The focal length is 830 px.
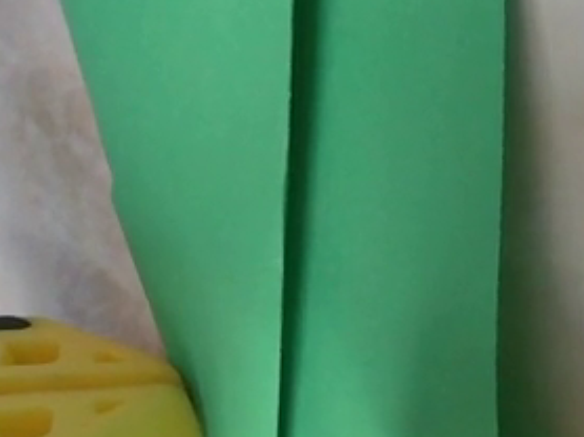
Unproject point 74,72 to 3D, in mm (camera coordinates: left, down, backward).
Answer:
(39, -27, -157)

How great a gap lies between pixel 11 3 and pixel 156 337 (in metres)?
0.07

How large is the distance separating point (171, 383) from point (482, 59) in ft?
0.31

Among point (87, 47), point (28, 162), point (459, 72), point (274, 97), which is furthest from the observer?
point (28, 162)

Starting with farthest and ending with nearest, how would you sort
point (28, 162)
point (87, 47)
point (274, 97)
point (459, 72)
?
point (28, 162) → point (87, 47) → point (274, 97) → point (459, 72)

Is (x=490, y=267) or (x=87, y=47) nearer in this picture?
(x=490, y=267)

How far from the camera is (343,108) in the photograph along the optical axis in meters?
0.10

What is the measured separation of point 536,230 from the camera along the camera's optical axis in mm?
82

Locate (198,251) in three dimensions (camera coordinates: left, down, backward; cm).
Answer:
(1.4, 0.5, -13.3)

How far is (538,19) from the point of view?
0.243 feet

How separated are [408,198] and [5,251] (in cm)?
15.8

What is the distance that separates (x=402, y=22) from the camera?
0.09 meters

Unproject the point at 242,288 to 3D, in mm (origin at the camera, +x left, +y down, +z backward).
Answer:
(7, 10, -125)

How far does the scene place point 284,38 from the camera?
9.9cm

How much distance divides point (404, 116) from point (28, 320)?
10.8 centimetres

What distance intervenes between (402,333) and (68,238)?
0.11m

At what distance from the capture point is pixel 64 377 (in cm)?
15.3

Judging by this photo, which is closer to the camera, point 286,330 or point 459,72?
point 459,72

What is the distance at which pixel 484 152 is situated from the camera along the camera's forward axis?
0.268 feet

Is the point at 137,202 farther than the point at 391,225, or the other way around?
the point at 137,202

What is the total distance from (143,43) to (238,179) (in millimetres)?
27

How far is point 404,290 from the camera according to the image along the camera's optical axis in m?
0.10

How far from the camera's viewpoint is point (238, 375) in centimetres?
13.4
